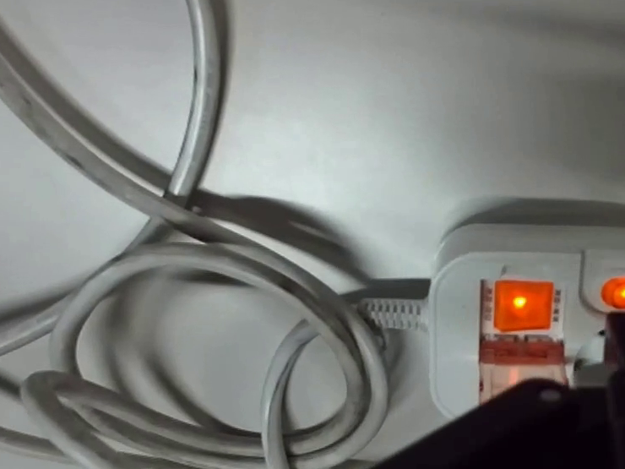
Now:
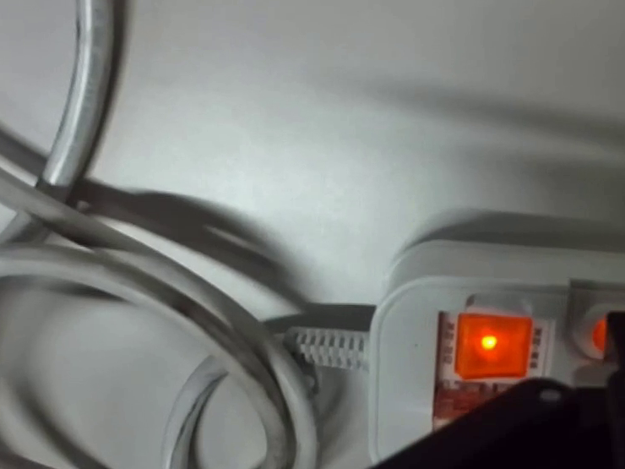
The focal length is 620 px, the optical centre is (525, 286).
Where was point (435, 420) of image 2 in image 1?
[481, 364]
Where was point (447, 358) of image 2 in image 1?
[487, 316]
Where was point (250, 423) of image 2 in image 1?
[329, 379]
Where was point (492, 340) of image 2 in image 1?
[522, 301]
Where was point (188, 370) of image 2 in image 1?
[281, 337]
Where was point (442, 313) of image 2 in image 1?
[482, 281]
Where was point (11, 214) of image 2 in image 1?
[145, 218]
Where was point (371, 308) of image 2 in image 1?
[426, 281]
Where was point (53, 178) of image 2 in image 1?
[176, 190]
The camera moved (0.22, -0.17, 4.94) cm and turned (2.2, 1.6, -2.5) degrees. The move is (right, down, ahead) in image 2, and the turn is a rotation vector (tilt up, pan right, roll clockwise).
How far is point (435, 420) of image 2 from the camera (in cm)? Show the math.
Same point in image 1: (481, 364)
Lens distortion: small
Corrected for the turn = (481, 364) rotated by (-2.2, -1.6, 2.5) degrees = (459, 386)
Parallax in y = 386 - 420 = -34 px
Pixels from centre = 386 - 286 = 100 px
Depth = (focal length · move down - pixels from centre · move ahead) / parallax = (620 · (-0.17) - 100 · 4.94) / (-34) = (-105.4 - 494) / (-34) = -599.4 / (-34) = 17.6 cm
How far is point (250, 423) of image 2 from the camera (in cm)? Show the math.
Same point in image 1: (329, 379)
Lens distortion: small
Corrected for the turn = (329, 379) rotated by (-2.2, -1.6, 2.5) degrees = (304, 395)
Parallax in x = 304 - 250 = 54 px
Pixels from centre = 304 - 525 = -221 px
Depth = (focal length · move right - pixels from centre · move ahead) / parallax = (620 · 0.22 - (-221) · 4.94) / 54 = (136.4 - (-1091.74)) / 54 = 1228.14 / 54 = 22.7 cm
